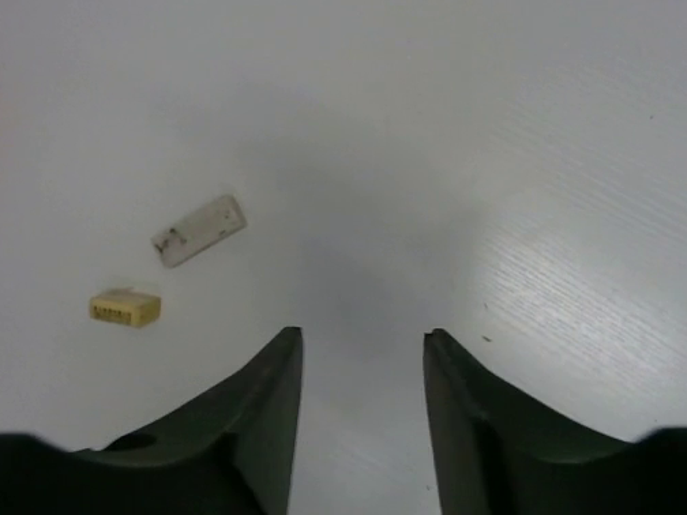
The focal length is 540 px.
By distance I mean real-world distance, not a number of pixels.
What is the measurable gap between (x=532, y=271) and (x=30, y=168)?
1.017ft

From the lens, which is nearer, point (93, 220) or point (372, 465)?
point (372, 465)

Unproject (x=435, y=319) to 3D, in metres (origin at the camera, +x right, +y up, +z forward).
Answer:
(0.051, -0.034, 0.294)

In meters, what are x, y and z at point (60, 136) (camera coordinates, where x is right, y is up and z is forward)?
(-0.175, 0.075, 0.340)

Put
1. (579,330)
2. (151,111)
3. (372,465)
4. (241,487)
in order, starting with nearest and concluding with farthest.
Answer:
(241,487)
(579,330)
(372,465)
(151,111)

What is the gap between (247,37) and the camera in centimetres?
31.4

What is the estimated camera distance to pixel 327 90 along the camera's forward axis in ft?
1.00

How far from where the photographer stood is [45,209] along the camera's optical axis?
1.123 ft

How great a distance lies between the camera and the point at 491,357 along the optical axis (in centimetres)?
28.8

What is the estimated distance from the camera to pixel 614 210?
0.901 ft

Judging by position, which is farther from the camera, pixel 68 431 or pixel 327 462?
pixel 68 431

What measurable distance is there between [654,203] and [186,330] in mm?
272

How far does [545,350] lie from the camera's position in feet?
0.93

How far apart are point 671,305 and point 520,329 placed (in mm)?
78

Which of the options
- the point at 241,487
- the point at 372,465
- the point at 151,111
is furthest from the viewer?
the point at 151,111

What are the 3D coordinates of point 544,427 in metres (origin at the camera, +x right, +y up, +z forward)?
(0.030, -0.025, 0.078)

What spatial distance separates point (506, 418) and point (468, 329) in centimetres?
21.3

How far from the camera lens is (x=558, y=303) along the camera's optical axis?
28.1 cm

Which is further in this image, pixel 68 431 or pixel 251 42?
pixel 68 431

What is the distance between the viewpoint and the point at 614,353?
27.5cm

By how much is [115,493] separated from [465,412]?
0.186 feet

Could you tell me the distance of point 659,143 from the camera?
0.27 metres

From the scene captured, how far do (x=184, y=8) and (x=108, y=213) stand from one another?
0.428 feet
